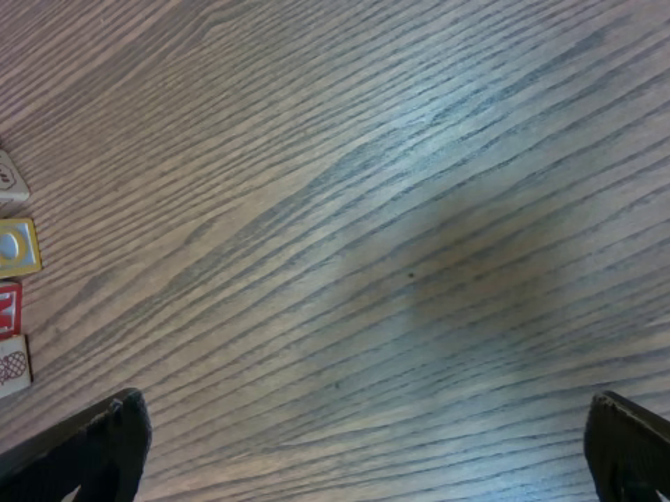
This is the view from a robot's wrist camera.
Input: How far back from the lens is the spot at (616, 49)?
A) 17.2 cm
B) 49.8 cm
C) 24.5 cm
D) 34.9 cm
Output: A) 17.2 cm
Input: Q: distance between the spot at (607, 253) and the spot at (246, 64)?
A) 9.5 cm
B) 18.2 cm
Output: B) 18.2 cm
Input: depth from camera for the spot at (607, 253)
A) 4.0 cm
B) 8.5 cm
C) 18.1 cm
D) 1.9 cm
Output: C) 18.1 cm
Input: distance camera the spot at (363, 477)
A) 85.5 cm
B) 43.7 cm
C) 167.1 cm
D) 22.3 cm
Output: D) 22.3 cm
Input: Order the spot at (641, 260) and the spot at (246, 64) by distance to the camera: which is closest?
A) the spot at (641, 260)
B) the spot at (246, 64)
Output: A) the spot at (641, 260)
Input: What's the depth to the spot at (419, 112)?
A) 29.8 cm
B) 19.6 cm
Output: B) 19.6 cm
Input: Depth to the spot at (423, 134), please.
A) 38.7 cm
B) 19.7 cm
Output: B) 19.7 cm
